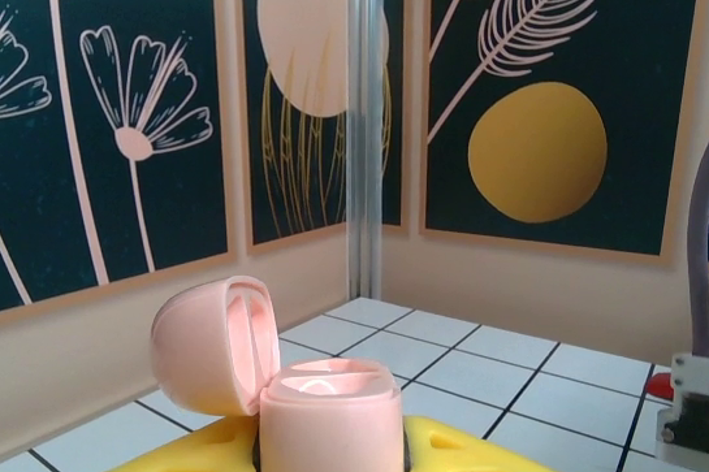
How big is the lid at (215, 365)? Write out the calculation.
Real size ≈ 2.1 cm
Edge pixels: (215, 281), (215, 415)
Apparent size = 415 - 281 = 134 px
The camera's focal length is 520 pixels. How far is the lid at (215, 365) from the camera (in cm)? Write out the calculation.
Depth = focal length * real size / apparent size = 520 * 2.1 / 134 = 8.1 cm
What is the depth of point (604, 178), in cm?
62.6
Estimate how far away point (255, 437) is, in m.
0.082
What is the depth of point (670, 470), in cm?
39.7
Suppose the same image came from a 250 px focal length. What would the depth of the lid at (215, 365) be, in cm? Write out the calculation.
Depth = focal length * real size / apparent size = 250 * 2.1 / 134 = 3.9 cm
